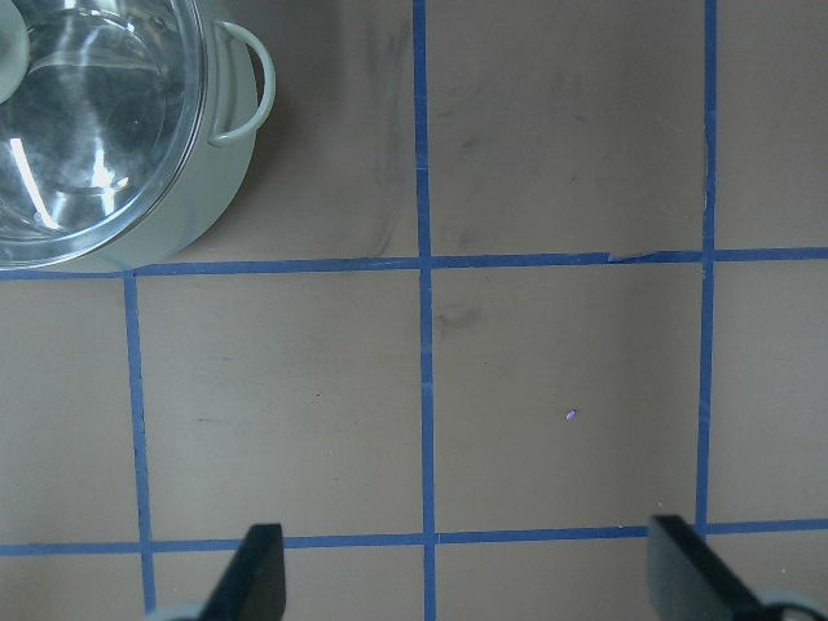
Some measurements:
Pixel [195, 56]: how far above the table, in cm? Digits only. 13.1
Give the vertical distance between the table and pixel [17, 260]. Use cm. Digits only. 13.3
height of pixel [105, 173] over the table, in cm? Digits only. 5.8
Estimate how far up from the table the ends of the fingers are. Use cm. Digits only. 34.3
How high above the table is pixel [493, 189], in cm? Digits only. 0.0
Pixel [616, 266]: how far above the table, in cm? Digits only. 0.0
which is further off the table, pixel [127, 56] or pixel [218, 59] pixel [218, 59]
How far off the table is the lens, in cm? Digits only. 49.5
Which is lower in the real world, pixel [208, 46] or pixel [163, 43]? pixel [163, 43]
